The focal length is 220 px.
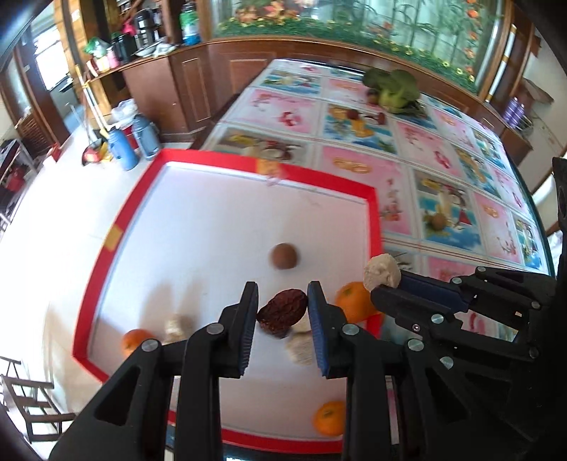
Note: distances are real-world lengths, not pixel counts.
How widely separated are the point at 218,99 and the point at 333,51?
80.8cm

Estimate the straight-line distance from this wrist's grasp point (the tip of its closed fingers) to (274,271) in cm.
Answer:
6.3

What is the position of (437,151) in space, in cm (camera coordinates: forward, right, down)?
(31.3, 29.4, -15.4)

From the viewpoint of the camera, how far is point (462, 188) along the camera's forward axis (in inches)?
10.67

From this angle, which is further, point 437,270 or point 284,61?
point 284,61

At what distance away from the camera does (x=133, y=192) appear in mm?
194

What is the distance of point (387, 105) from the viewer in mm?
353

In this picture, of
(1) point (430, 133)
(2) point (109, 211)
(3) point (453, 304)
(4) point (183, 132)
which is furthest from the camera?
(4) point (183, 132)

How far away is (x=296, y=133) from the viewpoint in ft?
0.997

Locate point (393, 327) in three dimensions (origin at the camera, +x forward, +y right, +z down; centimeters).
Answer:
(17.5, 10.8, 8.9)

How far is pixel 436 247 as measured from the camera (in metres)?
0.218

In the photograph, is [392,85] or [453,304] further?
[392,85]

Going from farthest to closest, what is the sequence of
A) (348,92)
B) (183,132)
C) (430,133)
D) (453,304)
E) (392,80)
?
(183,132), (348,92), (430,133), (392,80), (453,304)

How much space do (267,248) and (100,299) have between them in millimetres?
183

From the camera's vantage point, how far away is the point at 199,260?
19.1 centimetres

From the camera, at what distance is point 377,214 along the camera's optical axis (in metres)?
0.204

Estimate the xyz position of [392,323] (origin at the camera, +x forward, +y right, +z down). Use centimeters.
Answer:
(17.7, 10.7, 8.6)

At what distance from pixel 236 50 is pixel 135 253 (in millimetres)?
1299

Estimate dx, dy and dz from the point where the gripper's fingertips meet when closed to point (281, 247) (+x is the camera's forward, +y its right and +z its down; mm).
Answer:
(51, 0, -24)

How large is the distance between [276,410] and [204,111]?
158.5 centimetres

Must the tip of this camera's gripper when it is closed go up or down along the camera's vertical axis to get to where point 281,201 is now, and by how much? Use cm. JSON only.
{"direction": "up", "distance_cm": 7.0}

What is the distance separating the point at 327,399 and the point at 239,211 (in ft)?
0.645

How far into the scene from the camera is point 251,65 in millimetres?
996

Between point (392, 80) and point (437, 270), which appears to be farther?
point (392, 80)

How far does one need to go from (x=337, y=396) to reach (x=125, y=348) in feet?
0.572

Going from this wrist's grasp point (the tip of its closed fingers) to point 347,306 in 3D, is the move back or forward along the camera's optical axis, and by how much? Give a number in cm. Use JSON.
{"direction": "forward", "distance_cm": 2.8}

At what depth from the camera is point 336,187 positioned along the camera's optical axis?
0.767 feet
